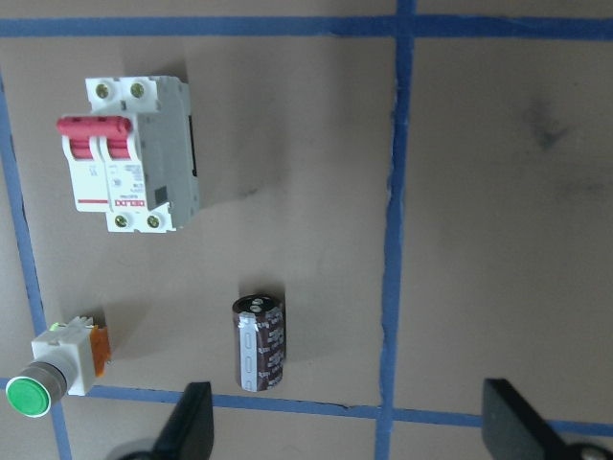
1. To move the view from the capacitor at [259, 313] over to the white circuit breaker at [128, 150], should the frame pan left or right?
Left.
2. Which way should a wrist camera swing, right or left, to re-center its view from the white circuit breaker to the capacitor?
Right.
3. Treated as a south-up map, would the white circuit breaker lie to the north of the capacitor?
No.
